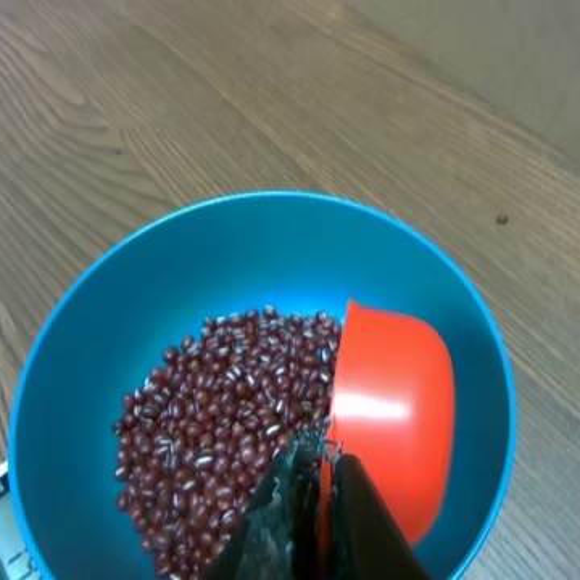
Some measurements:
- Which way to the blue bowl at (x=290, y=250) from the tool tip, left or right?
- Left.
- How far in front of the tool tip does the blue bowl sit along the gripper's axis, ignoring sideways offset? I need it in centimeters.
- 15.3 centimetres.
